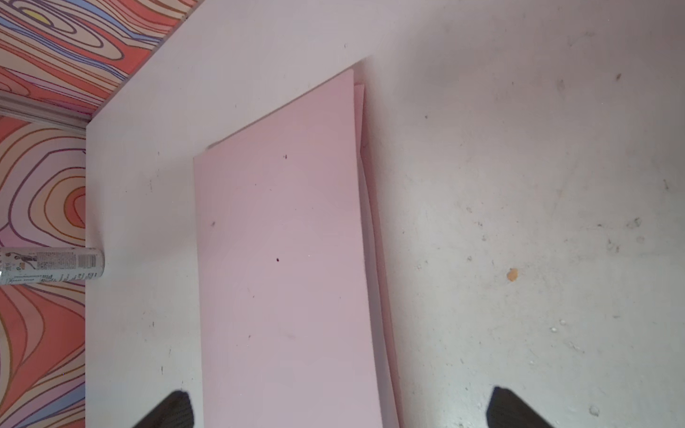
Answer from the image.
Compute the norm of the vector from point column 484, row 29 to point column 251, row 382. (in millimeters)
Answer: 350 millimeters
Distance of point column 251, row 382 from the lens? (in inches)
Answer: 12.5 inches
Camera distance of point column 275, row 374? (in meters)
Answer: 0.298 meters
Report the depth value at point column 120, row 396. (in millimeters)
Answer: 513 millimeters
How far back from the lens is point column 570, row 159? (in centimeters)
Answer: 18.7 centimeters
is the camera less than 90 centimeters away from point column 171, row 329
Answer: Yes
